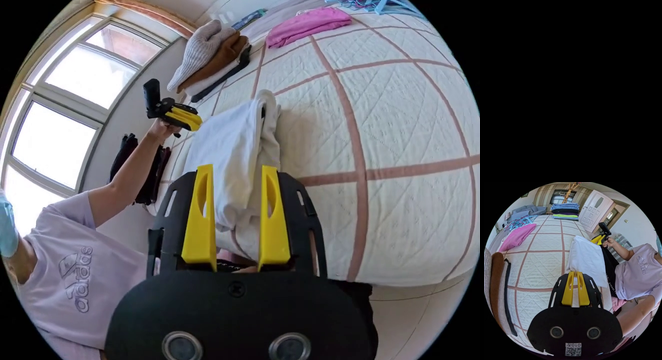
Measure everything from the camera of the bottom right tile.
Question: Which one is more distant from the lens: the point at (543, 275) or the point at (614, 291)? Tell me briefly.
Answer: Looks like the point at (614, 291).

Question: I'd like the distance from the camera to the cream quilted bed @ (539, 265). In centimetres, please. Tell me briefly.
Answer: Maybe 19.0 cm.

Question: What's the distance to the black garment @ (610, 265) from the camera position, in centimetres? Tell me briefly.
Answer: 41.1 cm from the camera.

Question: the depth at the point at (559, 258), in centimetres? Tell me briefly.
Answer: Around 23.0 cm.

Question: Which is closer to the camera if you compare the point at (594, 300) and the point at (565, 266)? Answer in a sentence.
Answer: That's the point at (594, 300).

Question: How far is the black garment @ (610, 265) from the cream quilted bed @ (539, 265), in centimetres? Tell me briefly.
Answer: roughly 53.6 cm

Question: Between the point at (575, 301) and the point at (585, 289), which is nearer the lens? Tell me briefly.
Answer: The point at (585, 289).

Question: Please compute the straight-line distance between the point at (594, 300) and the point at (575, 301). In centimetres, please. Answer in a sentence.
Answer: It's about 14.2 cm.

